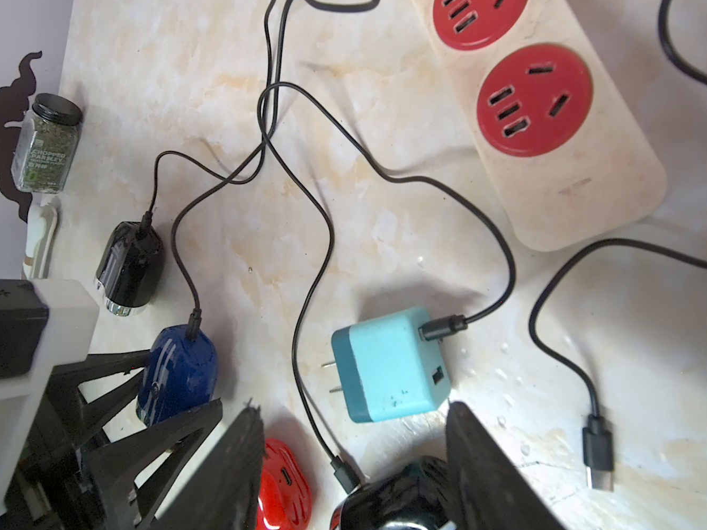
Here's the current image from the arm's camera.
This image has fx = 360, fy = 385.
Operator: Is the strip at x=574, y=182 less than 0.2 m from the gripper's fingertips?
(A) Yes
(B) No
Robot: (A)
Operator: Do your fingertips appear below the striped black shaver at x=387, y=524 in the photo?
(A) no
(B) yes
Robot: (A)
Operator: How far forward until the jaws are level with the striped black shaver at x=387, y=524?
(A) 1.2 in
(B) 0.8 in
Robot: (B)
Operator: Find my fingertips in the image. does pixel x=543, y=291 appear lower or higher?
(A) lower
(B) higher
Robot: (B)
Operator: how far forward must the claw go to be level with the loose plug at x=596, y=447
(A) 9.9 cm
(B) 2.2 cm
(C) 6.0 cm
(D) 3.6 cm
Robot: (B)
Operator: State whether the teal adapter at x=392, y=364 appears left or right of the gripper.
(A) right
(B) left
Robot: (A)
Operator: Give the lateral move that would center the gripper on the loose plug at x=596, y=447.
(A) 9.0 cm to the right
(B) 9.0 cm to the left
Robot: (A)
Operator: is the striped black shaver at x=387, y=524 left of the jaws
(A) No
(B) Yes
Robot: (A)
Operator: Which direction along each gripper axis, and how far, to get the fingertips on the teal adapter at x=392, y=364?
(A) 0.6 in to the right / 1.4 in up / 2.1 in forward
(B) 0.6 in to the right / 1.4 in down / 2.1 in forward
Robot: (B)
